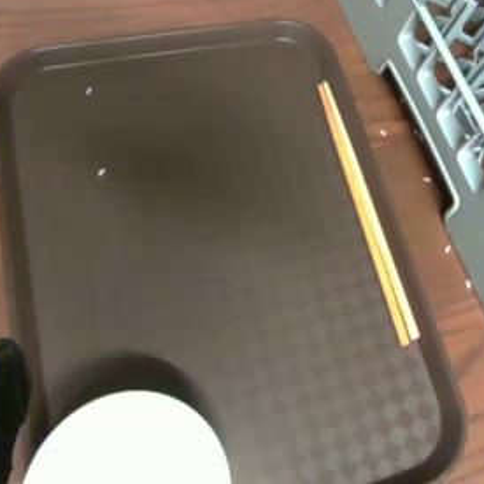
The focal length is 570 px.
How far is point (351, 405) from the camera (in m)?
0.422
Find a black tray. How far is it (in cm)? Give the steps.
Position in the image: (193, 279)
Endpoints: (8, 291), (402, 245)
Apparent size = √((402 - 8)² + (291 - 245)²) = 397 px
True size ≈ 30.7 cm
Distance = focal length · true size / apparent size = 570 · 30.7 / 397 = 44.1 cm
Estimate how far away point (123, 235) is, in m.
0.442
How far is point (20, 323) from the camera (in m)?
0.400
